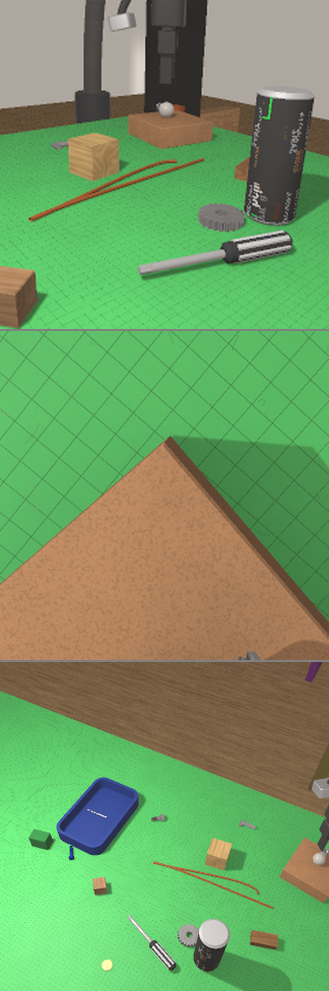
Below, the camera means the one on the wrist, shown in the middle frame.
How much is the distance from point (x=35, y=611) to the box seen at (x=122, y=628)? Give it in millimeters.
Around 22 millimeters, point to point.
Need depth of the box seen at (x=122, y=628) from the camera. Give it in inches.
5.9 inches from the camera.
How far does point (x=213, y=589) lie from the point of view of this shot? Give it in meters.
Roughly 0.147 meters from the viewpoint.
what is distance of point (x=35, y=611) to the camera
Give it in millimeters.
It's about 150 millimeters away.
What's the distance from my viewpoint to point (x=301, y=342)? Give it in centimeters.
I'd say 17.0 centimeters.
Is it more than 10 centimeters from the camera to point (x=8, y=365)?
yes
